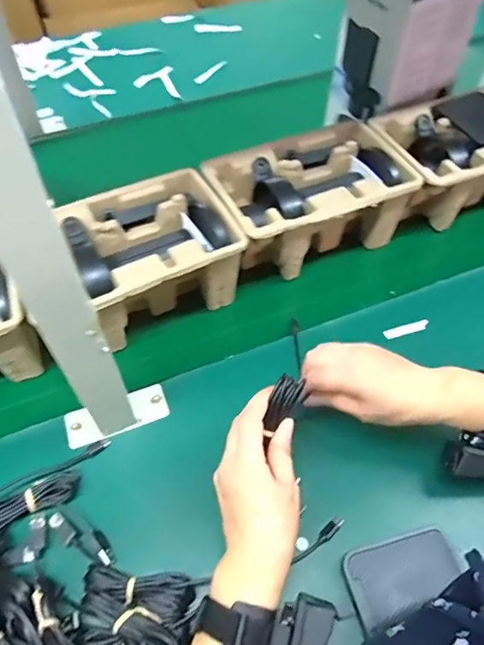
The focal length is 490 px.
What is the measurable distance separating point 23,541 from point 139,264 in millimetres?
272

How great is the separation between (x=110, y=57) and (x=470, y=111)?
670mm

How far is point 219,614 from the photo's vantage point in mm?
332

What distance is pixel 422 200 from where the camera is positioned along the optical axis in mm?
625

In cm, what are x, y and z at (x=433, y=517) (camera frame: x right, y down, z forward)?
(19.7, 20.1, 50.3)

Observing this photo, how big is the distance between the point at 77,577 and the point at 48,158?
68.5 centimetres

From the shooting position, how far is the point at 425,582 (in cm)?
42.2

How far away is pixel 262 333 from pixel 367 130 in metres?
0.29

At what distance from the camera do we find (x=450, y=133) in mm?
625

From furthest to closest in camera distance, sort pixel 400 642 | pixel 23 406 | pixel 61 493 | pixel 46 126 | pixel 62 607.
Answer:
pixel 46 126 > pixel 23 406 > pixel 61 493 > pixel 62 607 > pixel 400 642

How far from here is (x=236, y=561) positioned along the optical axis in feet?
1.18

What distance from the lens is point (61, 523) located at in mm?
442

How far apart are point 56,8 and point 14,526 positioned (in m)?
2.23

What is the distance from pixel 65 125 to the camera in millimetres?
804

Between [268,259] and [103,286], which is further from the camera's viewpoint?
[268,259]

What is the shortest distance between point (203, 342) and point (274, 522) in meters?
0.28

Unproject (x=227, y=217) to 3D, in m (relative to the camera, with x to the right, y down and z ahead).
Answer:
(-0.015, -0.114, 0.531)

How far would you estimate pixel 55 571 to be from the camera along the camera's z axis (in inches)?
16.48

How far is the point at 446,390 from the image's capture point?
1.359 ft

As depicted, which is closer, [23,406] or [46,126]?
[23,406]

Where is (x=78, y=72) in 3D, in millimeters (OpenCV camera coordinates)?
(-298, -455, 889)

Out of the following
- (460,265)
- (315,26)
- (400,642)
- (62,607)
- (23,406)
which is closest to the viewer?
(400,642)

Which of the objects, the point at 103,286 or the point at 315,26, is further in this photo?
the point at 315,26
